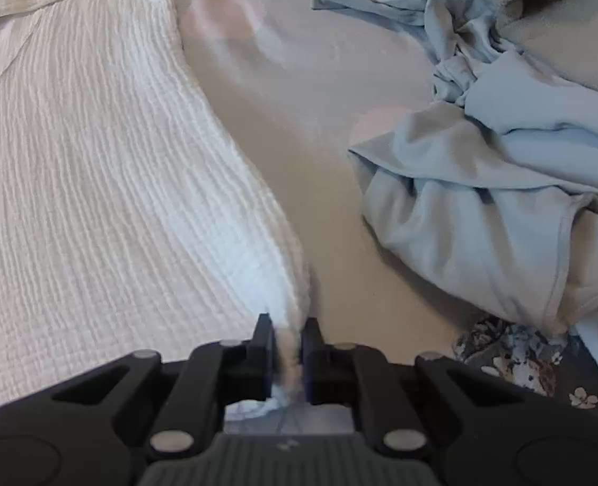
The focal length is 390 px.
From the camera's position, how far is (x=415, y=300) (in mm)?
197

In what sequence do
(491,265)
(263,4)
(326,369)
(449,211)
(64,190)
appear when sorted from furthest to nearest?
(263,4)
(64,190)
(449,211)
(491,265)
(326,369)

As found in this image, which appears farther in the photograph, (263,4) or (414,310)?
(263,4)

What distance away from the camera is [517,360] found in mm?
167

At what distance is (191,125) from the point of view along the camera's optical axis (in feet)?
0.762

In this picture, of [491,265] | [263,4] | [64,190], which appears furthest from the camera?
[263,4]

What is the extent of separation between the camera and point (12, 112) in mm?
235

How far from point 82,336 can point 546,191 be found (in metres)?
0.238

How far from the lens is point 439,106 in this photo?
0.236 m

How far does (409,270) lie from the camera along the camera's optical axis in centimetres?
20.4

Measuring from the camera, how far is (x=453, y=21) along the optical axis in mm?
258

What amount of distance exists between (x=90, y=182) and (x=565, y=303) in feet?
0.841

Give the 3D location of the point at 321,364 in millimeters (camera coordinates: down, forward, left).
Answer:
(31, 97, -6)

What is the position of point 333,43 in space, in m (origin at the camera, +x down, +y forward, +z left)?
(-0.150, 0.270, -0.027)

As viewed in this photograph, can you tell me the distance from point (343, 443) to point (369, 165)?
0.188 m

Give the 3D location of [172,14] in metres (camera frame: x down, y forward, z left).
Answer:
(-0.188, 0.275, 0.105)

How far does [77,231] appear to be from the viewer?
20.4cm

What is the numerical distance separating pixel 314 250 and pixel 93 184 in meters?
0.139

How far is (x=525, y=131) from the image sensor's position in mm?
193

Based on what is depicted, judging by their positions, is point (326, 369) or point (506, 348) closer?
point (326, 369)

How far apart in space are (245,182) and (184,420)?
16.0cm

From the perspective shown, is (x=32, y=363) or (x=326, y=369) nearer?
(x=326, y=369)

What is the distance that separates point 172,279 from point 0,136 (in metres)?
0.189
